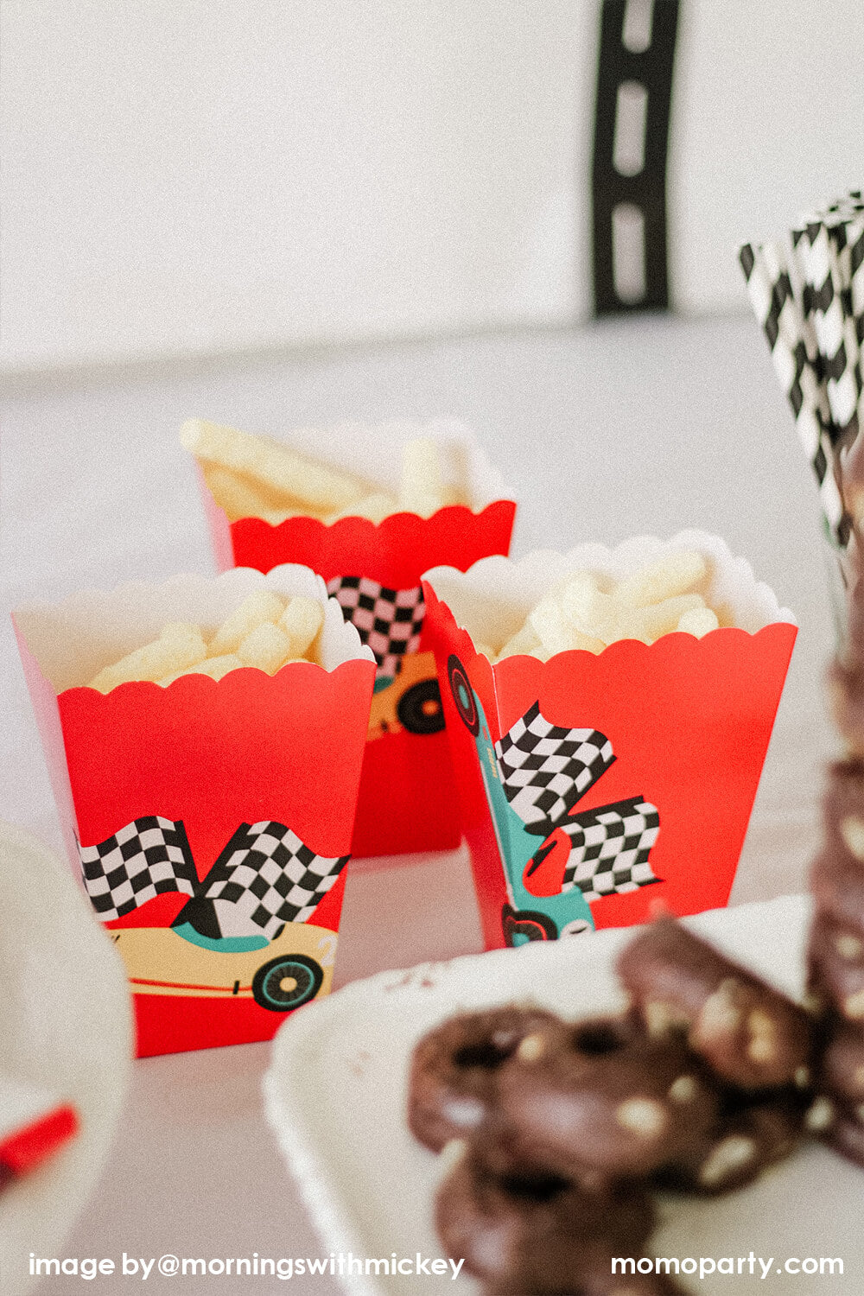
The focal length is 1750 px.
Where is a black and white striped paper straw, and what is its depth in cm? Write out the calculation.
Position in the image: (796, 367)
Endpoints: (759, 245), (845, 541)
Span in pixels = √((845 − 759)² + (541 − 245)²) = 308 px
Real span ≈ 9.7 cm
Distance = focal length × real span / span in pixels = 1750 × 9.7 / 308 = 55.1 cm
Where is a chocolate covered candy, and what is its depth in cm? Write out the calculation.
Position in the image: (604, 1101)
Endpoints: (500, 1103), (718, 1095)
Span in pixels = √((718 − 500)² + (1103 − 1095)²) = 218 px
Real span ≈ 4.3 cm
Distance = focal length × real span / span in pixels = 1750 × 4.3 / 218 = 34.5 cm
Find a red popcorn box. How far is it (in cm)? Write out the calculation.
Position in the image: (204, 803)
Endpoints: (165, 585), (250, 1039)
Span in pixels = √((250 − 165)² + (1039 − 585)²) = 462 px
Real span ≈ 12.4 cm
Distance = focal length × real span / span in pixels = 1750 × 12.4 / 462 = 47.0 cm
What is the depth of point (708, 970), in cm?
36.8
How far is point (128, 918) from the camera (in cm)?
47.1
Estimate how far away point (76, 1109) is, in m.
0.340
